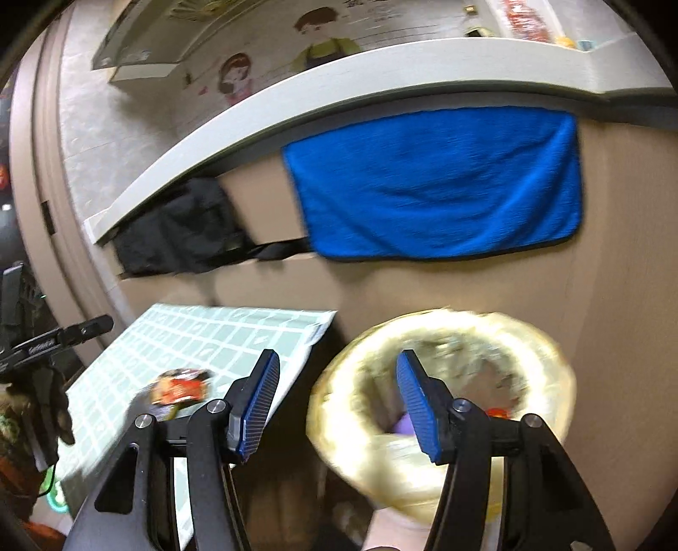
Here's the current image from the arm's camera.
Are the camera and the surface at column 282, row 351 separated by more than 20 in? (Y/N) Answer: N
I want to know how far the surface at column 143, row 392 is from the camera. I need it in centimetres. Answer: Close to 28.7 cm.
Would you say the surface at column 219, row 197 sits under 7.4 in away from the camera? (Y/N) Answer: N
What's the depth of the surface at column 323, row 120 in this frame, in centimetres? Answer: That's 26.7 cm.
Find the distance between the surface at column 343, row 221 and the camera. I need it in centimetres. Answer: It's about 31.4 cm away.
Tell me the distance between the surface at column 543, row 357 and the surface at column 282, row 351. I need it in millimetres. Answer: It's about 328 mm.
